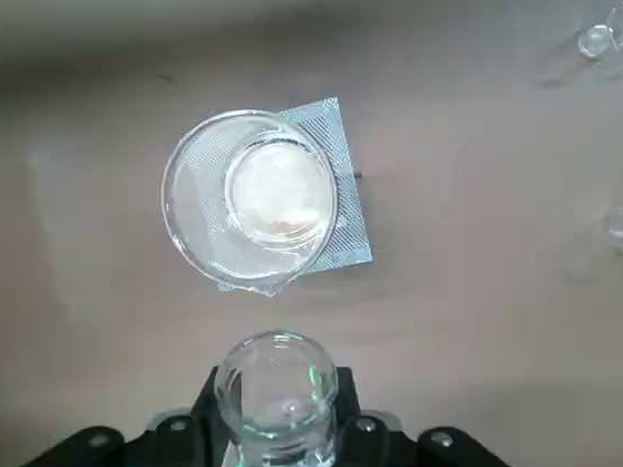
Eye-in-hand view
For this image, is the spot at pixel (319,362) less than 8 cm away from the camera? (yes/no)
no
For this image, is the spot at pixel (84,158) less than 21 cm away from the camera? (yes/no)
no
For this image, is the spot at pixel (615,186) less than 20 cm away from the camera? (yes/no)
no
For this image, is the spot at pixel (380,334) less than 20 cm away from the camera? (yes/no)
no
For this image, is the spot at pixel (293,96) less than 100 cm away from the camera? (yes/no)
yes
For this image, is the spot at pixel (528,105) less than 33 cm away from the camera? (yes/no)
no
